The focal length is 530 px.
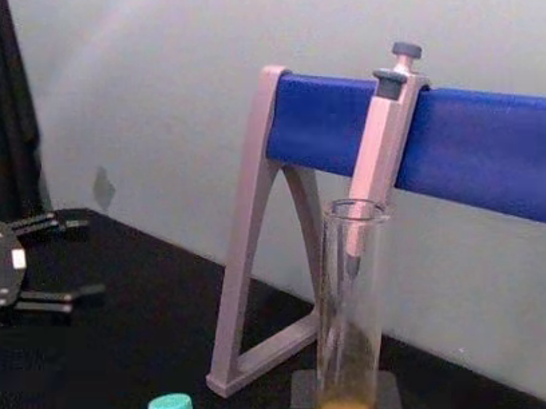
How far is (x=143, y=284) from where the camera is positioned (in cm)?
67.0

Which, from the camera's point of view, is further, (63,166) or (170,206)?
(63,166)

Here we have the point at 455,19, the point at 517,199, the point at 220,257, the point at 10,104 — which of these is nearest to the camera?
the point at 517,199

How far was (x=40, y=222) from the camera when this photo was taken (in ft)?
1.50

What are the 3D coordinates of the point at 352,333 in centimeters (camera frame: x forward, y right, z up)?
(12.6, 1.9, -3.1)

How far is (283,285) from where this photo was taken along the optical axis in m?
0.65

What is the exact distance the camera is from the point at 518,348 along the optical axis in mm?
443

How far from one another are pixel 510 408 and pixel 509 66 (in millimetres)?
283

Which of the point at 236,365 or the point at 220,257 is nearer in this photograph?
the point at 236,365

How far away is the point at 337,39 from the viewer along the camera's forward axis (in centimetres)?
50.5

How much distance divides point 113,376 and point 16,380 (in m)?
0.09

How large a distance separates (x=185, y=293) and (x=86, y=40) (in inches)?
16.88

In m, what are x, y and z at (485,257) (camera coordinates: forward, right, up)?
(0.446, 0.186, -0.046)

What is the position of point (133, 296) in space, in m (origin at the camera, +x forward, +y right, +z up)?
(0.641, -0.165, -0.110)

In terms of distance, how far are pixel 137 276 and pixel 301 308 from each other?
227mm

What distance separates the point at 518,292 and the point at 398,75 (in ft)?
0.78

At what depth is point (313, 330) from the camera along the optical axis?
0.54m

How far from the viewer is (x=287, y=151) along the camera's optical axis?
0.41m

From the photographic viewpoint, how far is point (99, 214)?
925 mm

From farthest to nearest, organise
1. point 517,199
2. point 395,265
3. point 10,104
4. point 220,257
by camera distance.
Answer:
1. point 10,104
2. point 220,257
3. point 395,265
4. point 517,199

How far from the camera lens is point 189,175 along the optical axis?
2.398 ft

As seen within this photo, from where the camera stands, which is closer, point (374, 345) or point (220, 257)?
point (374, 345)

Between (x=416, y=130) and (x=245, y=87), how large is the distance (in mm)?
317
